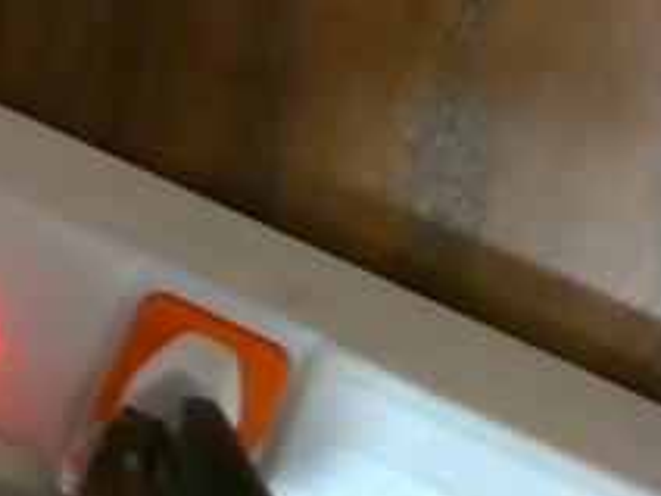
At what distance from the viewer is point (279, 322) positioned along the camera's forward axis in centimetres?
10.2

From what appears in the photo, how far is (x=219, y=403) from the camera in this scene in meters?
0.103

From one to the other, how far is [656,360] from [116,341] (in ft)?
0.189

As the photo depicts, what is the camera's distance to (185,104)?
0.110 meters

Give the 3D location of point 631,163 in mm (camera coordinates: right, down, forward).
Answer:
(29, -9, 109)

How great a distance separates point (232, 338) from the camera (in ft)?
0.335

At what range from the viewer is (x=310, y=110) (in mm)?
109

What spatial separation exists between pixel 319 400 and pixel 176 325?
16mm

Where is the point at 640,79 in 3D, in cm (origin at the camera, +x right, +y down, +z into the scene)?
(2.9, -1.7, 10.4)

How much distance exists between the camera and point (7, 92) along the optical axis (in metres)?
0.111

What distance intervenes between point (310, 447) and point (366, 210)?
0.027 meters

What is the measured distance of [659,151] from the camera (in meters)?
0.108

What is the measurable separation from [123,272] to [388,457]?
3.1 cm

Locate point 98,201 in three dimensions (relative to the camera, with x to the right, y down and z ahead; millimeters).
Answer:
(-24, -5, 102)

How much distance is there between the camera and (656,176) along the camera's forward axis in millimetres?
109

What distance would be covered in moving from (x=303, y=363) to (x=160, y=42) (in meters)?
0.037

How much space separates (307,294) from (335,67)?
24mm

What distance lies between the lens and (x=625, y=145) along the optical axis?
10.8 centimetres
